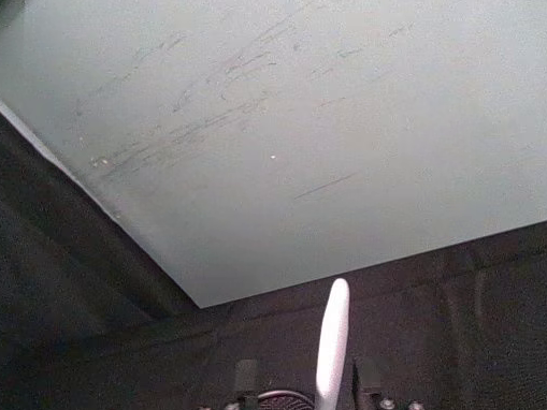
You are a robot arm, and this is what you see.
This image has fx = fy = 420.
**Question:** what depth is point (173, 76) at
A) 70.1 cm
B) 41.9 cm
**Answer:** A

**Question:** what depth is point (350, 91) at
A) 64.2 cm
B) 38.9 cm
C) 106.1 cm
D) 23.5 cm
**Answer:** A

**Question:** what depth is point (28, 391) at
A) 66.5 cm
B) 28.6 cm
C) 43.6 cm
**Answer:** A

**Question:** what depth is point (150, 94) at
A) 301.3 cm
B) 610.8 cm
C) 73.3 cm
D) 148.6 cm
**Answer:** C

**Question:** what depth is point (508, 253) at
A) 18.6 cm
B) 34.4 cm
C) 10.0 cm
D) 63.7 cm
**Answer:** B

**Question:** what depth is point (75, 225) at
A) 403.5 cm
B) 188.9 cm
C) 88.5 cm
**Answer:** C

